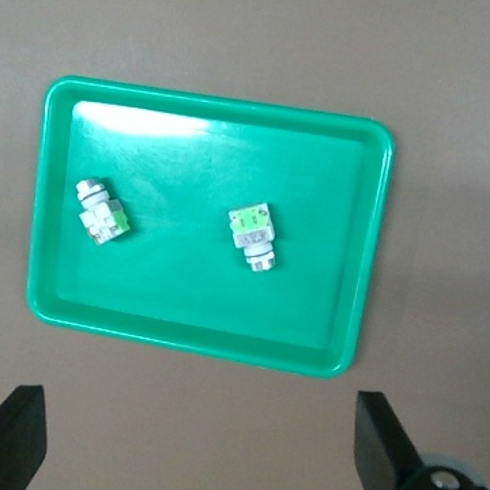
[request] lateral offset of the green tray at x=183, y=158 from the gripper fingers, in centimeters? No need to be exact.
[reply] My estimate is 4 centimeters to the left.
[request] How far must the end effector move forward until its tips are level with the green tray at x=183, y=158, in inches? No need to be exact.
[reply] Roughly 15 inches.
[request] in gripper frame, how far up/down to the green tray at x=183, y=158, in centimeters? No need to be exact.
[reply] Go 9 centimeters up.
